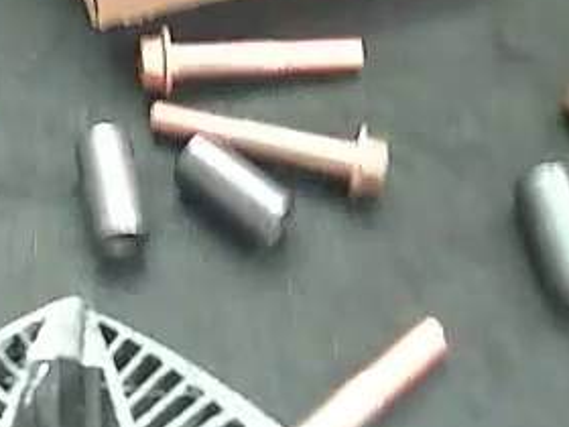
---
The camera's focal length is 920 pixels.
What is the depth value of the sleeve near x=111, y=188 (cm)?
25.8
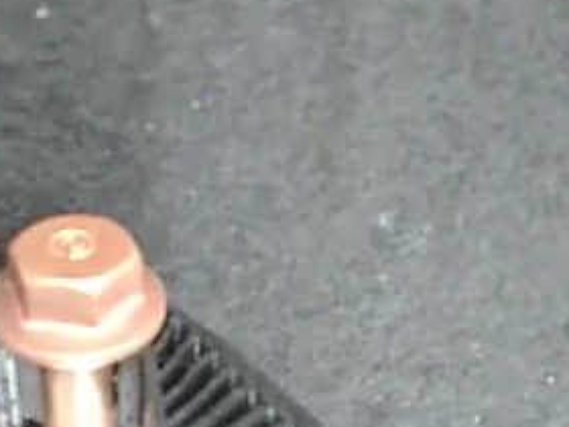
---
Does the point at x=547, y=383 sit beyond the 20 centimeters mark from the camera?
no
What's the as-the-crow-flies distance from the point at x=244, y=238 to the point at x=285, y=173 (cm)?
1.0
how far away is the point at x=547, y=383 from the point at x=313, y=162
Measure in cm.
5.5
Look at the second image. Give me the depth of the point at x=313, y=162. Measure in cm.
12.1
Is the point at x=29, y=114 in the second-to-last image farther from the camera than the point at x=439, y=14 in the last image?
yes
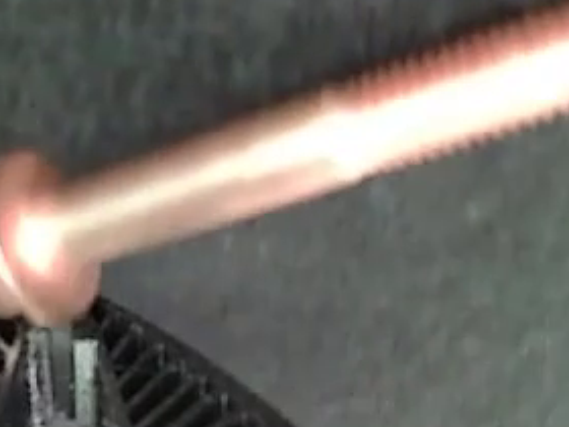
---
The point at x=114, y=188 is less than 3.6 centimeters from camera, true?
no
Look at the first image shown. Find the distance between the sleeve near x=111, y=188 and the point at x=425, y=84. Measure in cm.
11.3
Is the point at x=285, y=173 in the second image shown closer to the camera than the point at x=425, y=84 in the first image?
yes
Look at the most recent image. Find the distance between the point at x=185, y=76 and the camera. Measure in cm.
9.2
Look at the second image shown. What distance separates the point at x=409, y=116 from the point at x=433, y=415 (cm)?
4.9
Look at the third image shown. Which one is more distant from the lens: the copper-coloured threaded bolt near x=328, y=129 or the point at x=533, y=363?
point at x=533, y=363
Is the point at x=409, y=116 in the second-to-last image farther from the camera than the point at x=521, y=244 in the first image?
no
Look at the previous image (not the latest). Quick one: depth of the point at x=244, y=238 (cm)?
12.3
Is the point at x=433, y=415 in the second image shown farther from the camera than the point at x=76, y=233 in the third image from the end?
no
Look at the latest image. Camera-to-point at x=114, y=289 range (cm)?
11.9
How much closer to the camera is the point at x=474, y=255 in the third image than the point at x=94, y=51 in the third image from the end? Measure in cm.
19.3
